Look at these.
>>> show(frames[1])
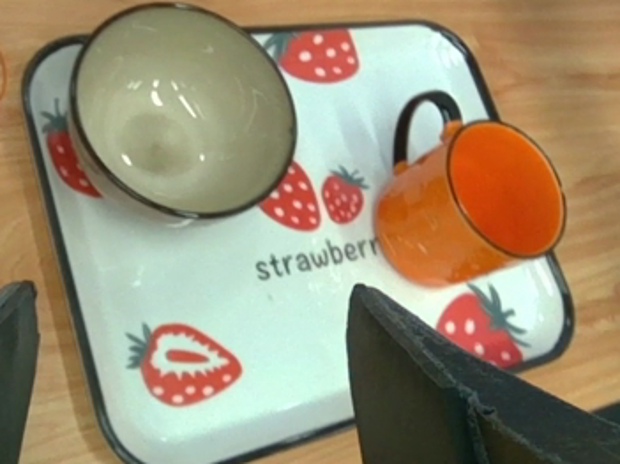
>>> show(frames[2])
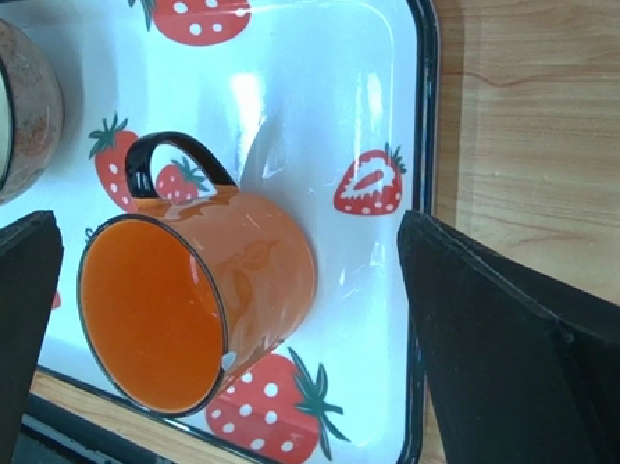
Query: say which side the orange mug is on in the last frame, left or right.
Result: Left
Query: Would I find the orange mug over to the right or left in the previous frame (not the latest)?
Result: Right
